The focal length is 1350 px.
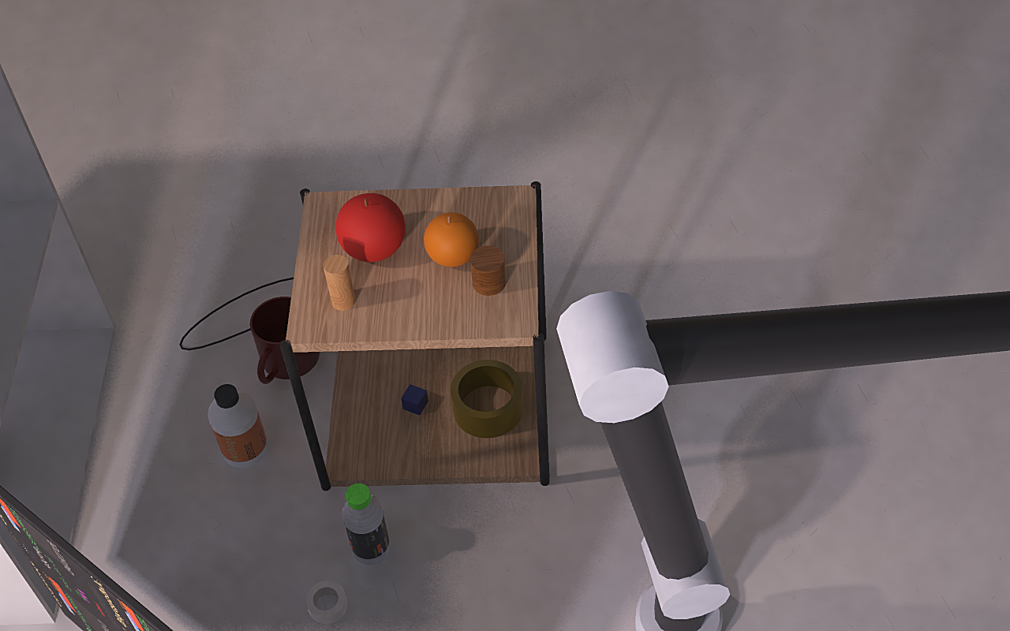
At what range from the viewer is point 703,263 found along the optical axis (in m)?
2.03

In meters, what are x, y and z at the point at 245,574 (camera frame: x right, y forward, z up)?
(-0.334, 1.744, -0.334)

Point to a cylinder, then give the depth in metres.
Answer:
[339,282], 1.560 metres

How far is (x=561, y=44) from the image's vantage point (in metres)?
2.36

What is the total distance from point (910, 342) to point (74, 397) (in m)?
1.18

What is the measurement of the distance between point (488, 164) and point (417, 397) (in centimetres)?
49.5

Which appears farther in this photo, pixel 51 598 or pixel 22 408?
pixel 22 408

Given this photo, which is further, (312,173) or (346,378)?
(312,173)

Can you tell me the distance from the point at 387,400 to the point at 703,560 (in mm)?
562

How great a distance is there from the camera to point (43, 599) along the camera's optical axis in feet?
5.50

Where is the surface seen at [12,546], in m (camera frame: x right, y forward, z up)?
(-0.647, 1.778, -0.303)

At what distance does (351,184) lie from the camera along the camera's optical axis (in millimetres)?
2171

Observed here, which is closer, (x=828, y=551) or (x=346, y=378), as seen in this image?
(x=828, y=551)

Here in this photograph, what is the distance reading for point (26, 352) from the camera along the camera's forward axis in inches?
77.92

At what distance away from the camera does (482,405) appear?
6.140 ft

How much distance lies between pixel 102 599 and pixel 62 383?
0.66 metres

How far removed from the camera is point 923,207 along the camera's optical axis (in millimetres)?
2084

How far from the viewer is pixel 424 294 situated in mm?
1609
